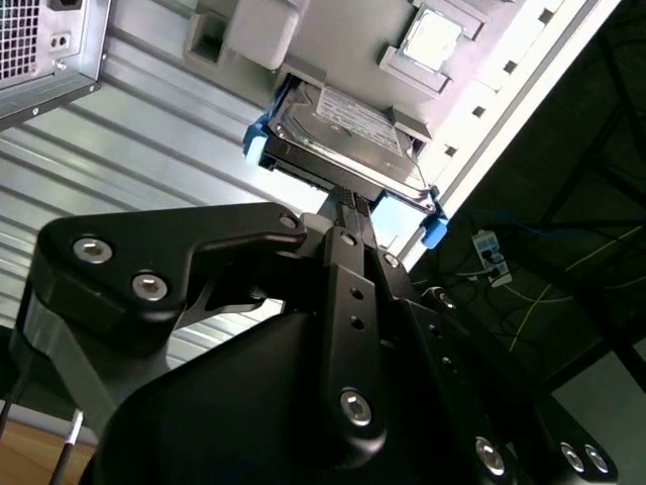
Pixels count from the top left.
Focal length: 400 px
what depth is pixel x=539, y=78 at
(in cm) No need to be exact.
Answer: Relative to the camera, pixel x=539, y=78 sits at a depth of 32 cm.
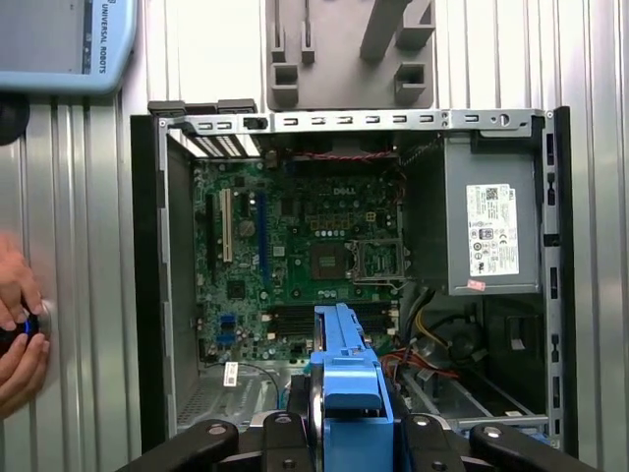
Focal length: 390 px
what depth is pixel x=528, y=192 at
(in cm) No need to be exact.
Answer: Relative to the camera, pixel x=528, y=192 sits at a depth of 33 cm.
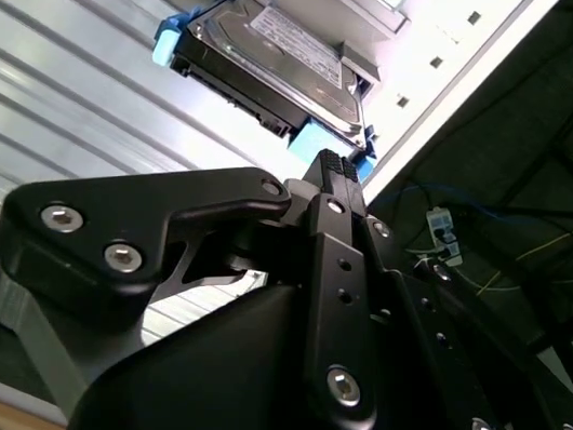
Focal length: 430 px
what depth is pixel x=342, y=266 at
(in cm) No need to be exact.
Answer: Relative to the camera, pixel x=342, y=266 sits at a depth of 10 cm.
